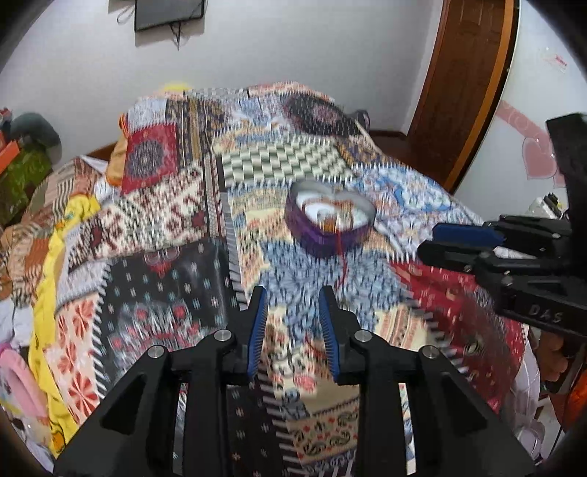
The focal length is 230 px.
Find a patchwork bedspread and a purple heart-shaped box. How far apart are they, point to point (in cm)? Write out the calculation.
Patchwork bedspread: at (176, 247), depth ~ 21.1 cm
Purple heart-shaped box: at (323, 244), depth ~ 20.1 cm
Gap across the image ~ 14.8 cm
Depth gap = 21.1 - 20.1 = 1.0 cm
Distance = sqrt(gap across the image**2 + depth gap**2) = sqrt(14.8**2 + 1.0**2) = 14.8 cm
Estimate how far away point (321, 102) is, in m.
0.717
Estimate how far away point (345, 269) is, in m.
0.201
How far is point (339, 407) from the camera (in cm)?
12.3
